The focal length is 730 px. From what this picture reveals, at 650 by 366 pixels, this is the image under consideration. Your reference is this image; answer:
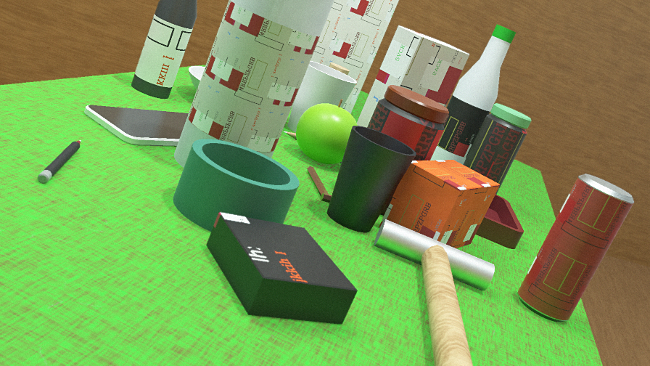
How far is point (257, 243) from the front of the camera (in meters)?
0.498

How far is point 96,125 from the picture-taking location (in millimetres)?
685

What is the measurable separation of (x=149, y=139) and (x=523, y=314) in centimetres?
38.3

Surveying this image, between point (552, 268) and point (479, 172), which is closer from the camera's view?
point (552, 268)

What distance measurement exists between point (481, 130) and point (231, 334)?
0.653m

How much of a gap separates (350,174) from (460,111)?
1.367 feet

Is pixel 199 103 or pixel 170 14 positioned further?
pixel 170 14

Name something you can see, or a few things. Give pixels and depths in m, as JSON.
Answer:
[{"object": "can", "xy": [574, 247], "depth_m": 0.657}, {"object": "pen", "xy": [59, 162], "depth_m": 0.549}, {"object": "box", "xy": [279, 270], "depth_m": 0.472}]

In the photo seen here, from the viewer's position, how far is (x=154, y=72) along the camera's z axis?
847 millimetres

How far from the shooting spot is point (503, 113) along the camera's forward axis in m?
0.979

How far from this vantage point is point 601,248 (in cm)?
65.7

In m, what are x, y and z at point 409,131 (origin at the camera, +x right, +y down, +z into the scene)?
(0.086, -0.052, 0.745)

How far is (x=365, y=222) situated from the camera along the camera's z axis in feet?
2.279

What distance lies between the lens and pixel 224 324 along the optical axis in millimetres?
440

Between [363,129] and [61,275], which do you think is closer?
[61,275]

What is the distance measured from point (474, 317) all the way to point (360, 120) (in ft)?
1.156

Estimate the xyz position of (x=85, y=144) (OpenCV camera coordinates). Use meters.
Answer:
(-0.206, -0.033, 0.625)

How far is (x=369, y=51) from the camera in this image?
113.5 cm
